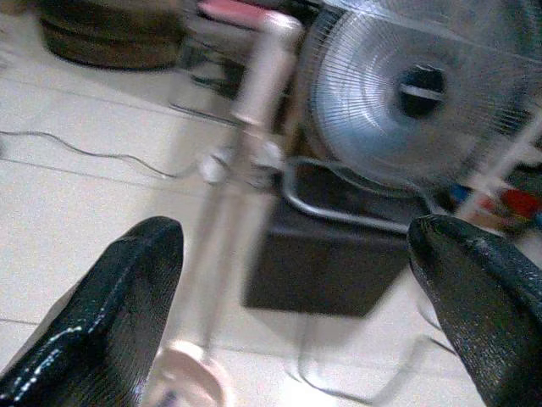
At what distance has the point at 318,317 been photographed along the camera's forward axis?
38.29 inches

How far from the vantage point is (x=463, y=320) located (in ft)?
0.26

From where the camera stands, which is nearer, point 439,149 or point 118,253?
point 118,253

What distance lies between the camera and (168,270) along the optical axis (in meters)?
0.09

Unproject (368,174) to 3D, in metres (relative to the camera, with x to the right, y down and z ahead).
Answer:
(0.227, -0.060, 0.801)

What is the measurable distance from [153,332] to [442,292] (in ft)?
0.23

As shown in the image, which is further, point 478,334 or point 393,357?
point 393,357

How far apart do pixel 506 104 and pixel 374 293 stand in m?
0.55

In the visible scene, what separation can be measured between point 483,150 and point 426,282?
2.634 feet

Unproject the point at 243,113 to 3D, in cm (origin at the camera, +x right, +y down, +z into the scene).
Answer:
(-2.9, -9.0, 35.5)

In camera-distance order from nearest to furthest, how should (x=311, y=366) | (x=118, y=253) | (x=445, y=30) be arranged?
(x=118, y=253), (x=445, y=30), (x=311, y=366)

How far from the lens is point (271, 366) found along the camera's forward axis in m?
0.85

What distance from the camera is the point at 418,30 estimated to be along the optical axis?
671 millimetres

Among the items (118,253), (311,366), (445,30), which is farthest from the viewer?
(311,366)

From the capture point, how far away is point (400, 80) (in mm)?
693

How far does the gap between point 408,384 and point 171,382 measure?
0.59 m

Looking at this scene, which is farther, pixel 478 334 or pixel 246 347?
pixel 246 347

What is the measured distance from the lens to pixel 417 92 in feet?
2.26

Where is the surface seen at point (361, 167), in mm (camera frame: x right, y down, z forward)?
(207, -75, 793)

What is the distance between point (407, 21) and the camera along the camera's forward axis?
2.196 feet

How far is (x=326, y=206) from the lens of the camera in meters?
0.83

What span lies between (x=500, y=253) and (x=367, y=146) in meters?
0.72

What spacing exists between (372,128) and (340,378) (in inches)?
24.21
